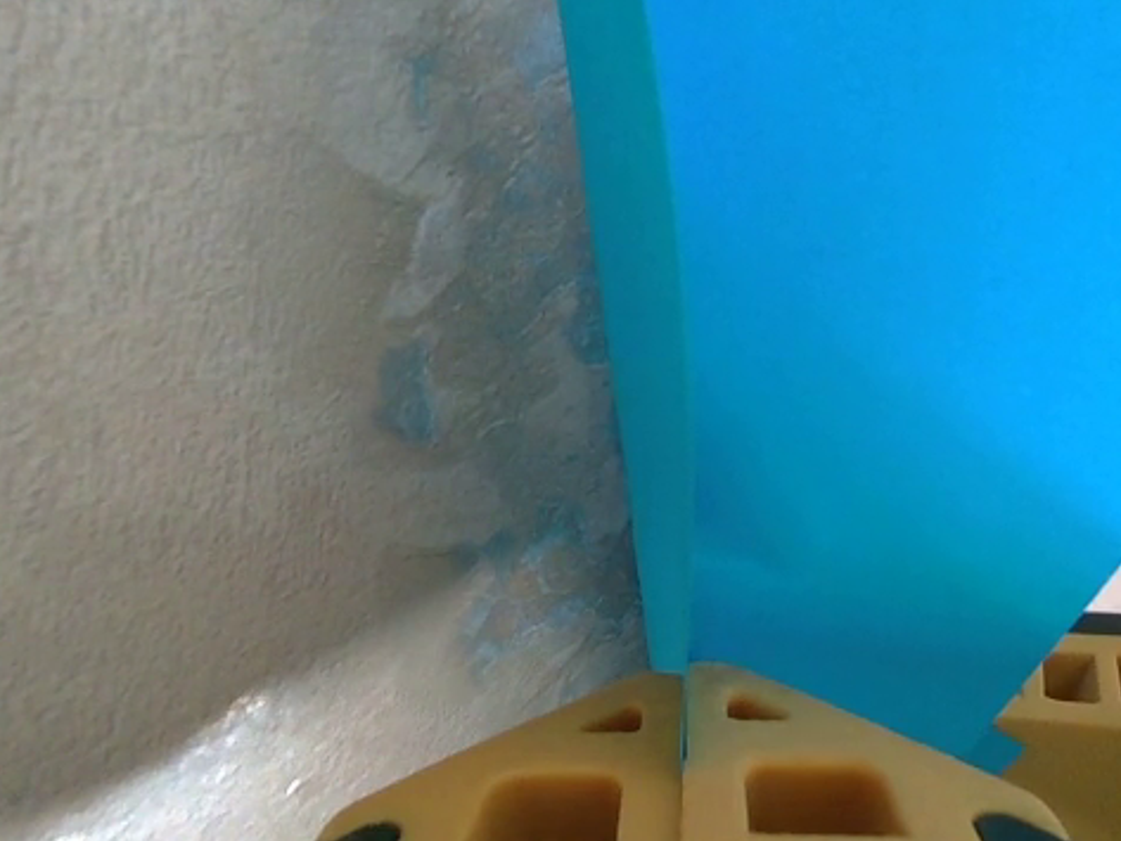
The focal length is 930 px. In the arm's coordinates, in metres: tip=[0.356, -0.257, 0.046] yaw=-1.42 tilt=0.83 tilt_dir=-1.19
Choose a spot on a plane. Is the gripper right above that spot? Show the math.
Plane: pixel (965, 283)
Going straight down, the gripper lands at: (511, 606)
Error right in the image ≈ 0.034 m
Error up in the image ≈ 0.040 m
Image right, in the arm's axes = (cos(yaw), sin(yaw)) = (cos(-1.42), sin(-1.42)) = (0.150, -0.989)
Image up, in the arm's axes = (-sin(yaw), cos(yaw)) = (0.989, 0.150)
Move = error right × image right + error up × image up = 0.034 × (0.150, -0.989) + 0.040 × (0.989, 0.150) = (0.045, -0.028) m
Target = tip + move = (0.356, -0.257) + (0.045, -0.028) = (0.401, -0.285) m
Length of the move = √(0.045² + (-0.028)²) = 0.053 m
Lined up (within 0.02 m)? 0.053 ≥ 0.02, so no
